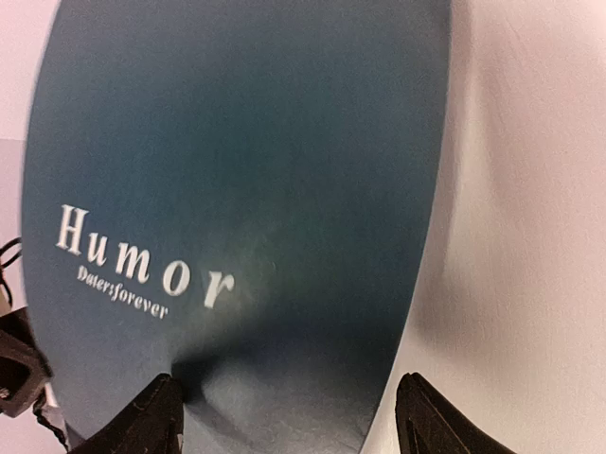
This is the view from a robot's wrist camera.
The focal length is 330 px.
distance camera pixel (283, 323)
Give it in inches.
Its depth is about 3.4 inches.
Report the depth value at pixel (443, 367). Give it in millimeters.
99 millimeters or so.
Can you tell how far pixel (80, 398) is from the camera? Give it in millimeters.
Close to 118 millimeters.
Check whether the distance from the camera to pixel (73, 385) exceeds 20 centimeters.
No.
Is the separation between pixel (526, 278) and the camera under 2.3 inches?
No.
